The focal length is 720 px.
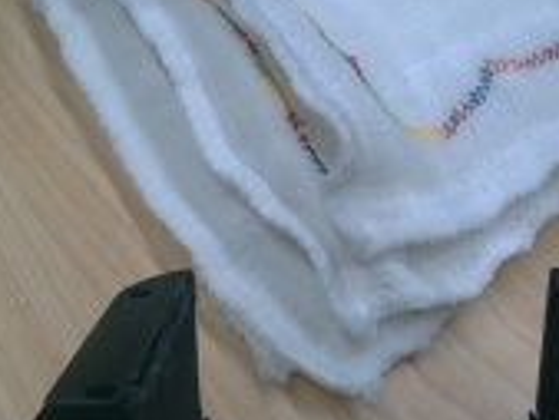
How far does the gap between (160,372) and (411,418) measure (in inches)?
3.97

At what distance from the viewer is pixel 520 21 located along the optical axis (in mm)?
194

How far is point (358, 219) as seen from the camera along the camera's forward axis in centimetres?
16.1

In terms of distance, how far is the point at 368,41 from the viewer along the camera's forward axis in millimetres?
188

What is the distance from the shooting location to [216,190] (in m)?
0.179

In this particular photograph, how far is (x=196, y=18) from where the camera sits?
0.640ft

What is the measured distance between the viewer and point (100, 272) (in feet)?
0.571

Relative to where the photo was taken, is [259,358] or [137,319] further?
[259,358]

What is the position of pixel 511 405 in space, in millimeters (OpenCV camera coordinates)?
(56, 47, 169)

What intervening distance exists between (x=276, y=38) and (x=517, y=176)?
67mm

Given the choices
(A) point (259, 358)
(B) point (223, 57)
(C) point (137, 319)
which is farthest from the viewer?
(B) point (223, 57)

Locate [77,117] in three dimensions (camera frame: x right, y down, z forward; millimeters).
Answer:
(-53, -24, 197)

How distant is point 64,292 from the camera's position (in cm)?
17.0

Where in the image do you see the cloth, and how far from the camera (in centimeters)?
[372, 90], 17.3 centimeters

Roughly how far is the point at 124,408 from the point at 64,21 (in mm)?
157

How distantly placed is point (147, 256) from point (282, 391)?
0.047 metres

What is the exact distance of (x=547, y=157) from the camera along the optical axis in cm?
17.8
